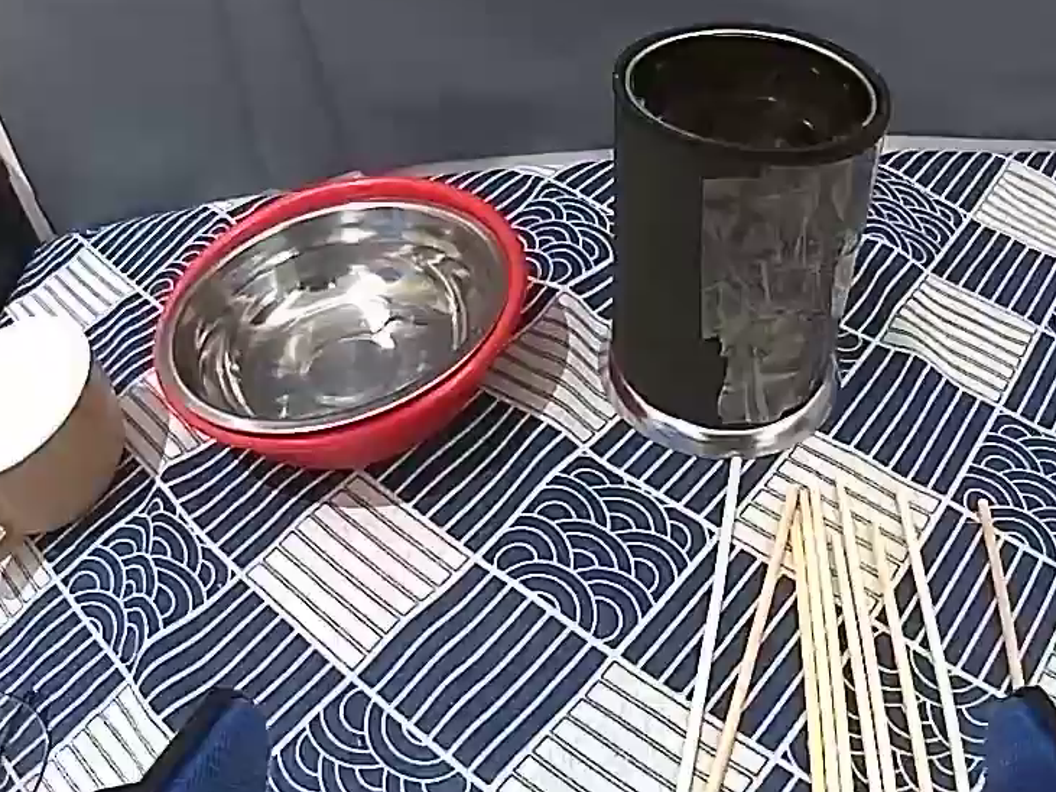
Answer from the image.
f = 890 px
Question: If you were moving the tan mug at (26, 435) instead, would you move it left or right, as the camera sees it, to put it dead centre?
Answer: Right.

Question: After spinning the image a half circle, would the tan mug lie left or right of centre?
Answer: Right.

